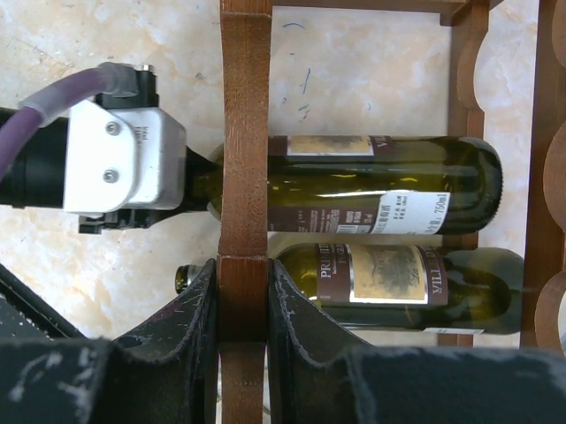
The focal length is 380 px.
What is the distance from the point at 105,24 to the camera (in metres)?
0.35

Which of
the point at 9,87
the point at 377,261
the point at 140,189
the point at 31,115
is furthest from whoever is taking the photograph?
the point at 9,87

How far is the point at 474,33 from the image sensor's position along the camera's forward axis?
1.175ft

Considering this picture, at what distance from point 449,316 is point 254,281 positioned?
245 millimetres

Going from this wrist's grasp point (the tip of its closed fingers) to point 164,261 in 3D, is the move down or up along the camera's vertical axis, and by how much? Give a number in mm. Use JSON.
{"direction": "down", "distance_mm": 27}

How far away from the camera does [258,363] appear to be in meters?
0.12

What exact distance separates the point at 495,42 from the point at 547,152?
0.633 ft

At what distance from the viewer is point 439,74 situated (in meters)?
0.39

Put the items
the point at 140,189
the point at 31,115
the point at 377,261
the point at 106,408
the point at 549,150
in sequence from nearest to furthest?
the point at 106,408 → the point at 31,115 → the point at 140,189 → the point at 549,150 → the point at 377,261

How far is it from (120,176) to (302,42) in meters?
0.28

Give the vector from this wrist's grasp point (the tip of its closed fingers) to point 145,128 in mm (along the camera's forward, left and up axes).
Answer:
(5, 42, 56)

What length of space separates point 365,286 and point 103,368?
0.29m

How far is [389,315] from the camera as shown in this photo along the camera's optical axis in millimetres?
309

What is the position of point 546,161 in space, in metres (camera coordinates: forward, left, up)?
(0.259, -0.171, 0.033)

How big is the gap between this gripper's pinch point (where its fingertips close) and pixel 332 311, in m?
0.18

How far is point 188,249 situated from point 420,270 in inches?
8.22

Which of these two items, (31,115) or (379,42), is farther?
(379,42)

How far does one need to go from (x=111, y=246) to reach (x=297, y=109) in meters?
0.22

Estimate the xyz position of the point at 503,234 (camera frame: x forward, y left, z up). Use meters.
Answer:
(0.403, -0.224, -0.023)

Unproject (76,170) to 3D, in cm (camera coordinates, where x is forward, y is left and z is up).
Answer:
(15.3, 8.6, 1.7)

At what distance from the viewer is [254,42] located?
4.50 inches

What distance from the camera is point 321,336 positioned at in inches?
3.07

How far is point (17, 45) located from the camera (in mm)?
342

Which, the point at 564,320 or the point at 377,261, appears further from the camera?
the point at 564,320

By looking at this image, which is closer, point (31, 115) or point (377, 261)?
point (31, 115)

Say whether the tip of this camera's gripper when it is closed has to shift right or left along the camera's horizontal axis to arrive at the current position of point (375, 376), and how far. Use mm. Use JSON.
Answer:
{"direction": "right", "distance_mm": 23}

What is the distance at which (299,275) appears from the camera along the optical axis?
31.0 cm
